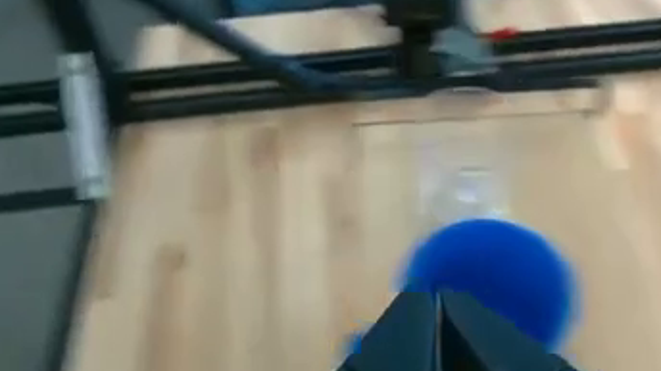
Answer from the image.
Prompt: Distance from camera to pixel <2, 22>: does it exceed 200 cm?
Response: yes

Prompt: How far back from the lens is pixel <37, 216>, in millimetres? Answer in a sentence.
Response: The range from the camera to pixel <37, 216> is 1839 mm.

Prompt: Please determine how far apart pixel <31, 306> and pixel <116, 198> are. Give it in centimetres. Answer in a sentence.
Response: The direct distance between pixel <31, 306> and pixel <116, 198> works out to 112.8 cm.

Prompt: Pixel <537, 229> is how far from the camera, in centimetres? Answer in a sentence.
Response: The camera sees pixel <537, 229> at a depth of 60.8 cm.

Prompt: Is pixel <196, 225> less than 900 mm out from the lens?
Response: yes

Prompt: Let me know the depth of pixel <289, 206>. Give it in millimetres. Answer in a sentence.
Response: In camera coordinates, pixel <289, 206> has a depth of 663 mm.

